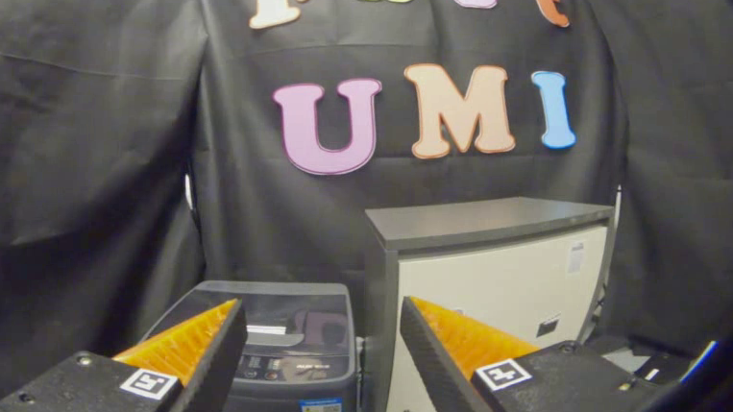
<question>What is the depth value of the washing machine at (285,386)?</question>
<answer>35.9 cm</answer>
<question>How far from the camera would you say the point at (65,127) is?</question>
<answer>34.3 cm</answer>
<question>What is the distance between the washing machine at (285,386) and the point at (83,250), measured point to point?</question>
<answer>44.1 cm</answer>
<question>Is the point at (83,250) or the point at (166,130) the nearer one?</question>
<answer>the point at (83,250)</answer>
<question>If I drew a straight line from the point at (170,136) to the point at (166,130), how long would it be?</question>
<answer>2.4 cm</answer>
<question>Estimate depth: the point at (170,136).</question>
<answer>64.0 cm</answer>
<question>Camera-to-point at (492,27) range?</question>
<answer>74.1 cm</answer>
